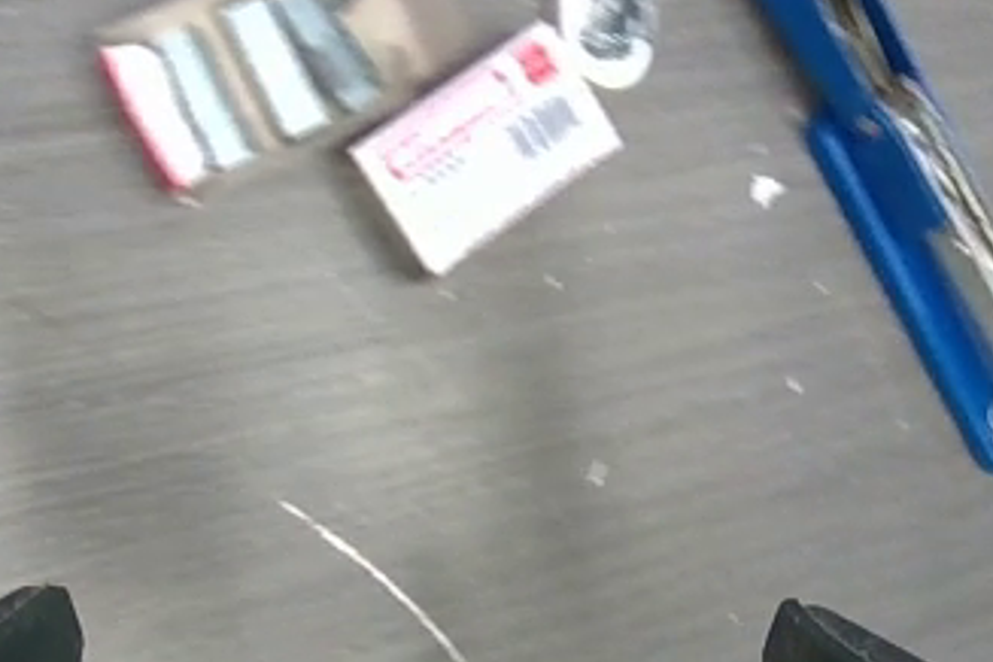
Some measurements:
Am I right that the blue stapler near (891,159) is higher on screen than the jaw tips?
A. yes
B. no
A. yes
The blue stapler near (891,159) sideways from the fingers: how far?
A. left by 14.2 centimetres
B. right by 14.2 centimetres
B. right by 14.2 centimetres
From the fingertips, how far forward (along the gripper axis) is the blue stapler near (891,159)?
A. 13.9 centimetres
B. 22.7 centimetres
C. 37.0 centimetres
B. 22.7 centimetres
